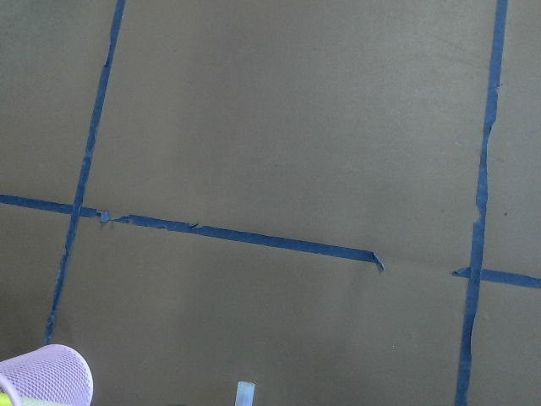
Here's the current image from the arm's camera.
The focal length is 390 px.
Seen from the camera, the surface at 483,48 lies at a depth of 380 mm.
The depth of the surface at 62,49 is 443 mm.
In the real scene, the surface at 460,382 and the surface at 62,49 are separated by 531 mm, point to point.
Looking through the camera, the surface at 80,123 is about 426 mm away.
The distance from the surface at 483,48 to the surface at 80,123 is 423 mm.
